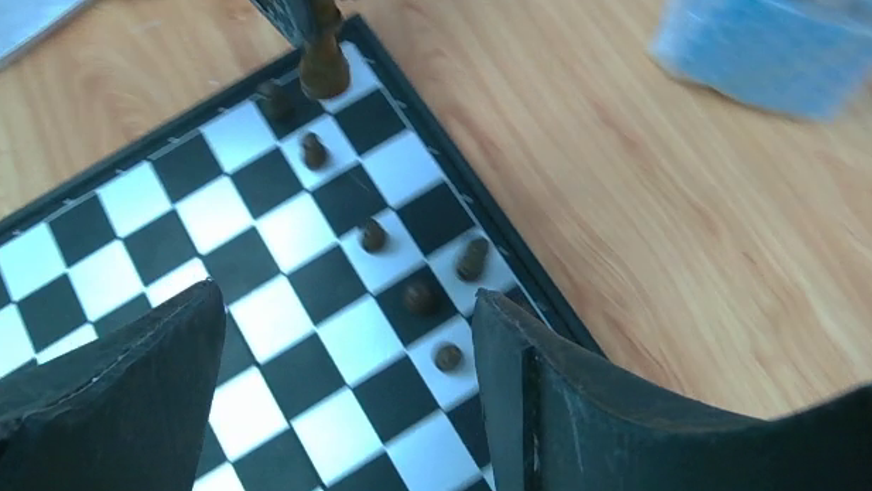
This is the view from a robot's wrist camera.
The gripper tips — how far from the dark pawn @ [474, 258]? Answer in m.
0.171 m
